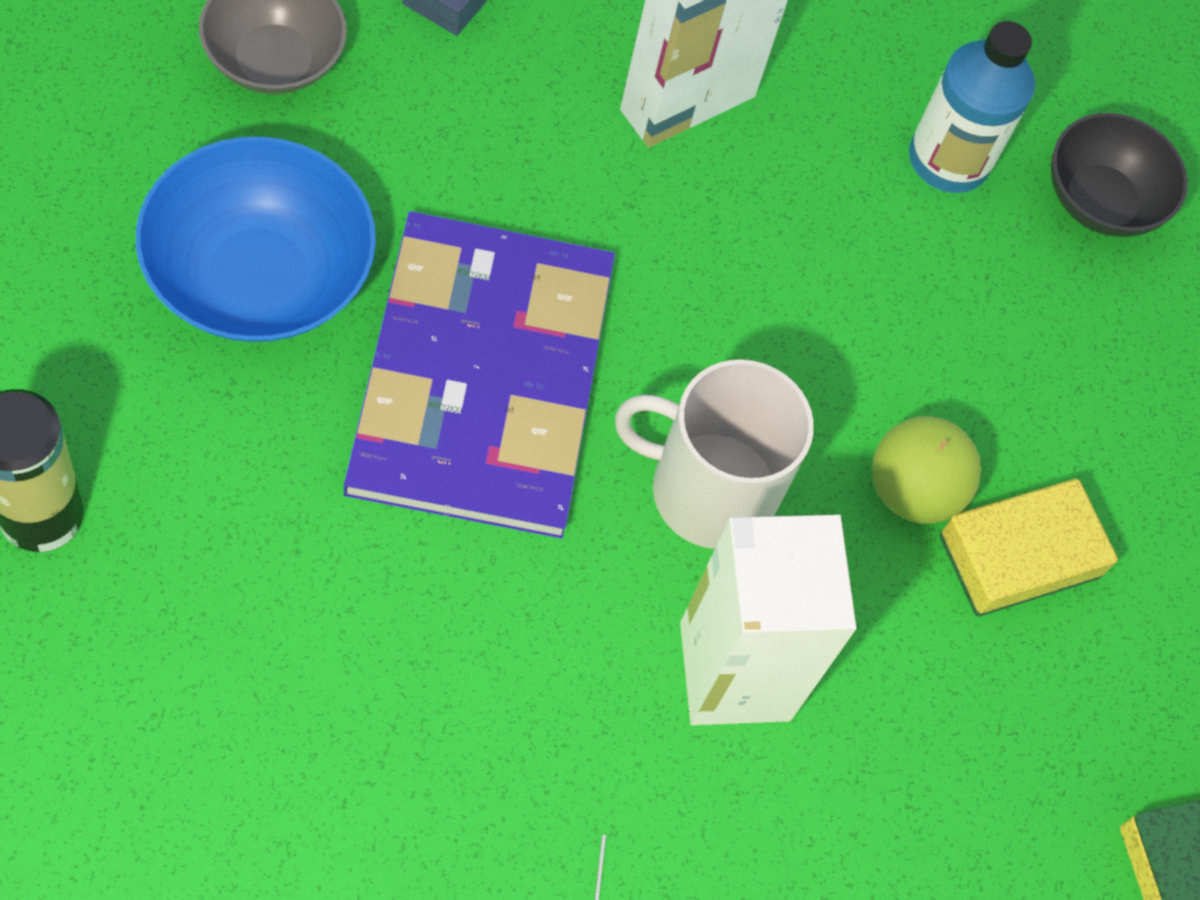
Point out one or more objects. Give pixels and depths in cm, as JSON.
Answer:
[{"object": "box", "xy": [766, 618], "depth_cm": 110.7}, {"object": "bottle", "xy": [974, 110], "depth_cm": 137.3}]

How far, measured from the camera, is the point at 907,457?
1293 mm

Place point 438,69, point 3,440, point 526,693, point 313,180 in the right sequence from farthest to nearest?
point 438,69, point 313,180, point 526,693, point 3,440

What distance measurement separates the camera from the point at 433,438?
4.281 ft

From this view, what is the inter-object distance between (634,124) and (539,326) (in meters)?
0.194

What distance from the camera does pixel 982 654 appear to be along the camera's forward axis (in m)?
1.307

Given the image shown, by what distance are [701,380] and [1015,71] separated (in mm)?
329

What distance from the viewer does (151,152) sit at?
4.562 ft

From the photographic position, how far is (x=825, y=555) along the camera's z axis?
1128 millimetres

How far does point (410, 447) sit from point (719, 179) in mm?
323

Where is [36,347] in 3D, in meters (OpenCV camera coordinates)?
(-0.377, -0.069, 1.315)

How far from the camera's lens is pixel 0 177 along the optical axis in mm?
1367

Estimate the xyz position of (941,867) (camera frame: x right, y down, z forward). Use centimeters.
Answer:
(21.6, 26.4, 124.2)

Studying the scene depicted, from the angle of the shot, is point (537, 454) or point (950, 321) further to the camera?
point (950, 321)

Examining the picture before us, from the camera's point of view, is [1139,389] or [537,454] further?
[1139,389]

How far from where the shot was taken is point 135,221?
4.479 feet

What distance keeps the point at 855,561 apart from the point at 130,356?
507 millimetres

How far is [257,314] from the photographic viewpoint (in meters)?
1.342
